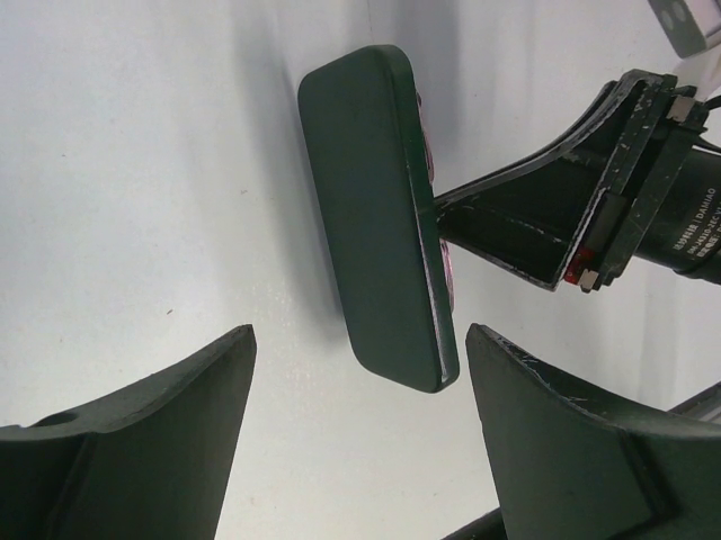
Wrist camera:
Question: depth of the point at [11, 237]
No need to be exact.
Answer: approximately 0.18 m

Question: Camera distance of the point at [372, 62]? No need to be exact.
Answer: approximately 0.18 m

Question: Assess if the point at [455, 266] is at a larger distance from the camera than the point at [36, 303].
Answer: yep

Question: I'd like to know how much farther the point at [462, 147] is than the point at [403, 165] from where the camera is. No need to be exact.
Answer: approximately 0.13 m

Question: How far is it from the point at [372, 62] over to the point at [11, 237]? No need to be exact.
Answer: approximately 0.16 m

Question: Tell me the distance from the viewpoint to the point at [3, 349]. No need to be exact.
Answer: approximately 0.18 m

